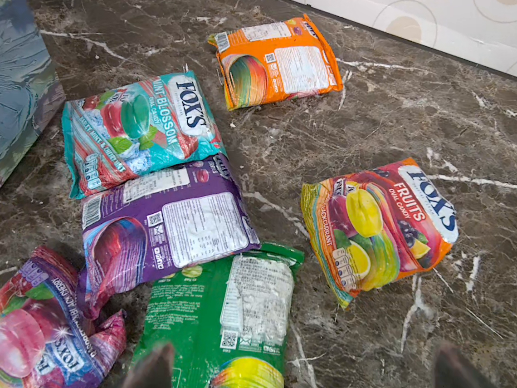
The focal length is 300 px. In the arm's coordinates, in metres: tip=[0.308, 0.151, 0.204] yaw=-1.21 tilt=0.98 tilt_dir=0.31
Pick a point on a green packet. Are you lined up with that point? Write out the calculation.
Green packet: pixel (218, 309)
Where the gripper would land if lowered straight down: (282, 367)
Error right in the image: about -0.053 m
Error up in the image: about 0.038 m
Image right, in the arm's axes = (cos(yaw), sin(yaw)) = (cos(-1.21), sin(-1.21)) = (0.353, -0.936)
Image up, in the arm's axes = (-sin(yaw), cos(yaw)) = (0.936, 0.353)
Move = error right * image right + error up * image up = -0.053 * (0.353, -0.936) + 0.038 * (0.936, 0.353) = (0.017, 0.063) m
Goal = tip + move = (0.308, 0.151) + (0.017, 0.063) = (0.325, 0.214) m
Length of the move = sqrt(0.017^2 + 0.063^2) = 0.065 m
Lined up (within 0.02 m)? 0.065 >= 0.02, so no
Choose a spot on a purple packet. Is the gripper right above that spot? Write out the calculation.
Purple packet: pixel (167, 222)
Where the gripper would land if lowered straight down: (282, 367)
Error right in the image: about -0.101 m
Error up in the image: about 0.101 m
Image right, in the arm's axes = (cos(yaw), sin(yaw)) = (cos(-1.21), sin(-1.21)) = (0.353, -0.936)
Image up, in the arm's axes = (-sin(yaw), cos(yaw)) = (0.936, 0.353)
Move = error right * image right + error up * image up = -0.101 * (0.353, -0.936) + 0.101 * (0.936, 0.353) = (0.059, 0.130) m
Goal = tip + move = (0.308, 0.151) + (0.059, 0.130) = (0.367, 0.281) m
Length of the move = sqrt(0.059^2 + 0.130^2) = 0.143 m
Lined up (within 0.02 m)? 0.143 >= 0.02, so no
